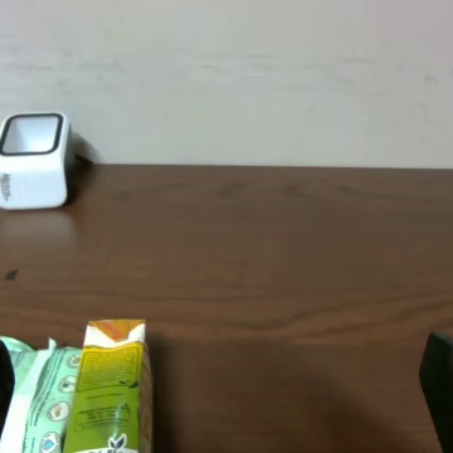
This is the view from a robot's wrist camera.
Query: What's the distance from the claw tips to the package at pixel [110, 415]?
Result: Approximately 5.1 inches.
